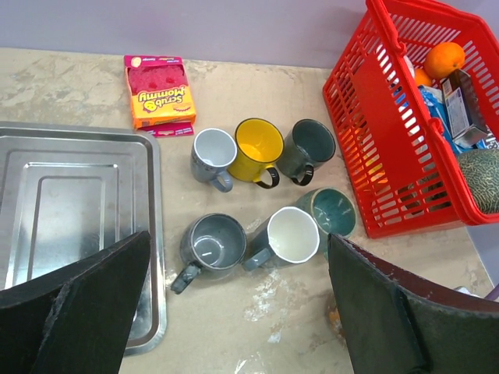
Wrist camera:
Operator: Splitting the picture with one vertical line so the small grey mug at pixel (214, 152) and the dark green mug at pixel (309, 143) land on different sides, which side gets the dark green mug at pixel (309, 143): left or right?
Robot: Right.
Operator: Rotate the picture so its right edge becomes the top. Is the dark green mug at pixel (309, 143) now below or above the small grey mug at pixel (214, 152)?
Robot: Above.
